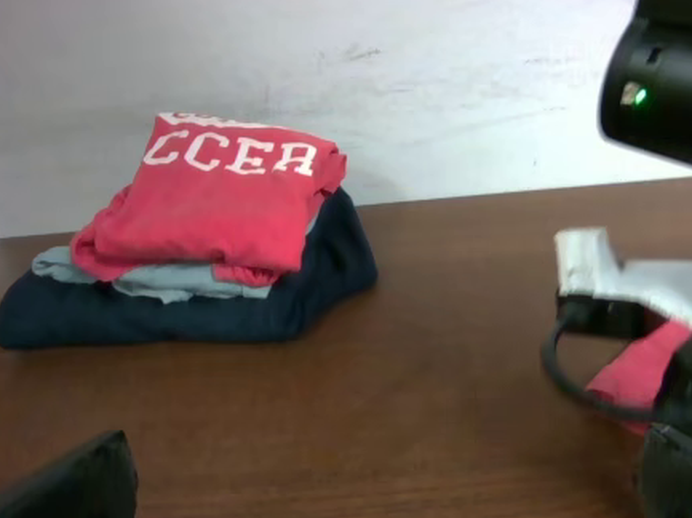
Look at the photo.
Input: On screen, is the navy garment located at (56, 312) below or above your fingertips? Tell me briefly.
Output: In the picture, the navy garment located at (56, 312) is above the fingertips.
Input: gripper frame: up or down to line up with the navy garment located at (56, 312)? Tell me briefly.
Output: It's down.
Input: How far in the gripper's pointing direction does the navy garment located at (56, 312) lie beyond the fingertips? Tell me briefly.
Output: Something like 28.3 cm.
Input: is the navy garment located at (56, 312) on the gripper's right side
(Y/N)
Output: N
